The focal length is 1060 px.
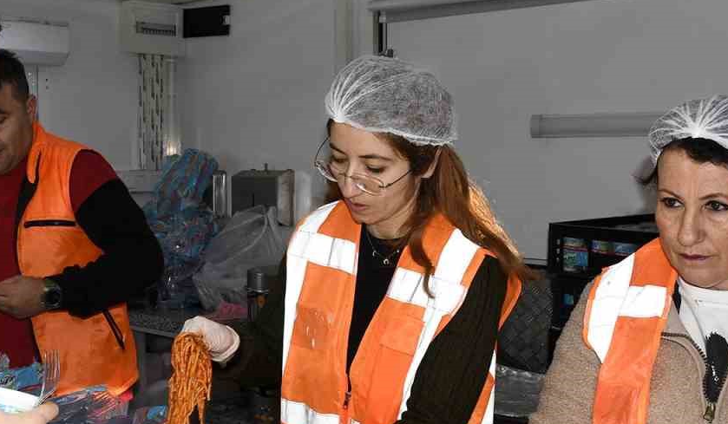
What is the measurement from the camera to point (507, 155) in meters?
5.01

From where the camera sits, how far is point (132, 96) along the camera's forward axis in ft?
20.8

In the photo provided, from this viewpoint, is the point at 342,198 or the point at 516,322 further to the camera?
the point at 516,322

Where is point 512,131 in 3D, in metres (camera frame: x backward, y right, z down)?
(-4.99, 0.67, -0.36)

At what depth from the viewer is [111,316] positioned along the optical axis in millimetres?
3971

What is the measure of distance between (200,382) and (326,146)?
36.1 inches

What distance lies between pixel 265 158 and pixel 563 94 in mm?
1942

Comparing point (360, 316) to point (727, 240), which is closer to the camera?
point (727, 240)

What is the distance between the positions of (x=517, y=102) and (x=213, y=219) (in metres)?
1.95

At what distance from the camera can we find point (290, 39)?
19.3 feet

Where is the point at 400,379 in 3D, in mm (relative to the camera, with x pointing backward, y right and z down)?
(-2574, 87, 405)

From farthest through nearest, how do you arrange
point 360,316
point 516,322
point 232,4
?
1. point 232,4
2. point 516,322
3. point 360,316

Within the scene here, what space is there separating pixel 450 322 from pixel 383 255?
1.04 feet

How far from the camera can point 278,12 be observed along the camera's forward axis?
5.93 m

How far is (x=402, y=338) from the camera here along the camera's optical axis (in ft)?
8.47

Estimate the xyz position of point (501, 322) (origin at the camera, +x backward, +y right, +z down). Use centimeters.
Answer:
(-264, 33, 27)

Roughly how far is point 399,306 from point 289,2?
3.55 metres

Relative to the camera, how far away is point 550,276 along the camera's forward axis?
4.09m

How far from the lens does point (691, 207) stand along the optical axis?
2259 mm

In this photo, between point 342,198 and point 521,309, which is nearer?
point 342,198

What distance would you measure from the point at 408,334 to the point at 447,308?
114mm

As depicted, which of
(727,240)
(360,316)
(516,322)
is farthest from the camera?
(516,322)

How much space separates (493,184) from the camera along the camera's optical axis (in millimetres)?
5060
